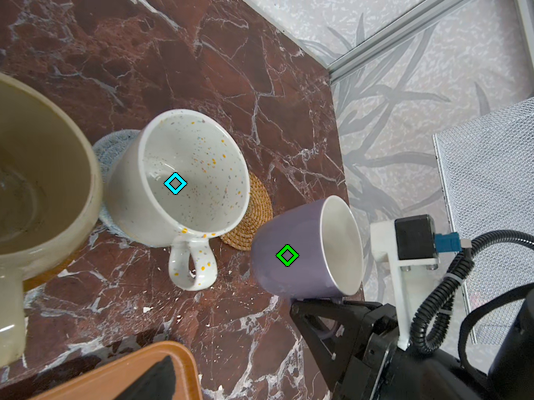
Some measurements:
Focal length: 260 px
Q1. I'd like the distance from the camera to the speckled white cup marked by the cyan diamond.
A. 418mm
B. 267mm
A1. B

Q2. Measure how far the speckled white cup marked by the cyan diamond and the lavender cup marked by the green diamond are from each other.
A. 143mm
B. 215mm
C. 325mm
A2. A

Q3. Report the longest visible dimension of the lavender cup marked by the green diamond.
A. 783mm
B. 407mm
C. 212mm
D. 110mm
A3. D

